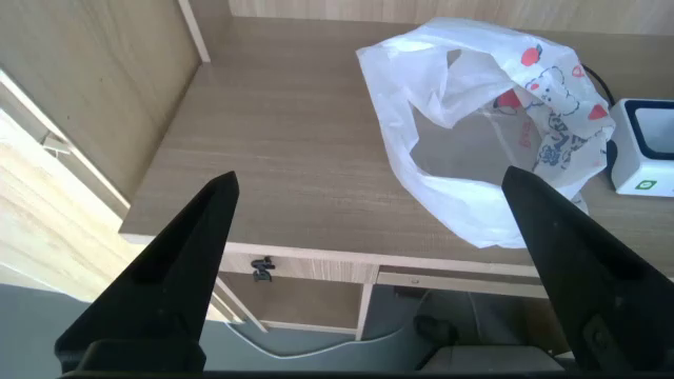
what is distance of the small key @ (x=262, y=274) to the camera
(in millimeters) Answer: Roughly 467 millimeters.
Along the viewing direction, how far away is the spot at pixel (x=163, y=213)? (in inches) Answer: Roughly 16.7 inches from the viewpoint.
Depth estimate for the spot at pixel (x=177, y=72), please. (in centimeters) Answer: Its depth is about 53.2 centimeters.
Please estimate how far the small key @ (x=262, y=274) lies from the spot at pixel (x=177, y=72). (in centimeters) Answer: roughly 33.9 centimeters
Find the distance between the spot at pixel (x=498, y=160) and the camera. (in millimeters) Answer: The depth is 469 millimeters.
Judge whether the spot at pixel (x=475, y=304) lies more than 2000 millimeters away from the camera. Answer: No
